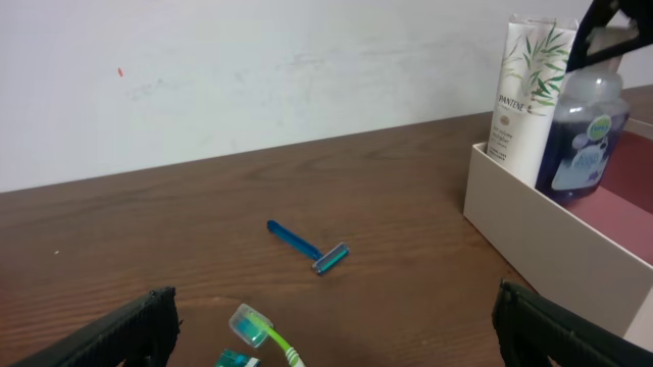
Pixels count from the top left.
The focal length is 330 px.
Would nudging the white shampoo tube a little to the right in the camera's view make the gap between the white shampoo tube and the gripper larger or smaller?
larger
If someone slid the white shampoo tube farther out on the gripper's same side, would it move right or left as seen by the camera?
right
